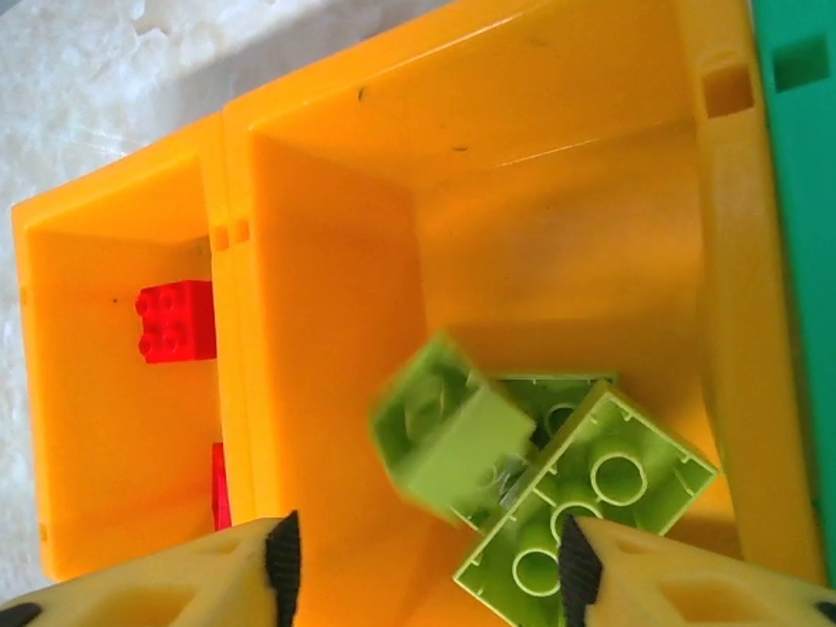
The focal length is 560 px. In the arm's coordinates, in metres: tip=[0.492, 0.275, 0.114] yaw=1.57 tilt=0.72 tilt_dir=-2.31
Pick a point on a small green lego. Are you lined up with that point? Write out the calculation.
Small green lego: pixel (613, 467)
Where the gripper would land if lowered vertically: (553, 472)
Gap right in the picture ≈ 0.014 m
Gap up in the picture ≈ 0.001 m
Picture right, in the arm's axes = (cos(yaw), sin(yaw)) = (cos(1.57), sin(1.57)) = (0.001, 1.000)
Picture up, in the arm's axes = (-sin(yaw), cos(yaw)) = (-1.000, 0.001)
Move = gap right × picture right + gap up × picture up = 0.014 × (0.001, 1.000) + 0.001 × (-1.000, 0.001) = (-0.001, 0.014) m
New position = tip + move = (0.492, 0.275) + (-0.001, 0.014) = (0.491, 0.289) m
Distance to move = √((-0.001)² + 0.014²) = 0.014 m
Lined up (within 0.02 m)? 0.014 < 0.02, so yes
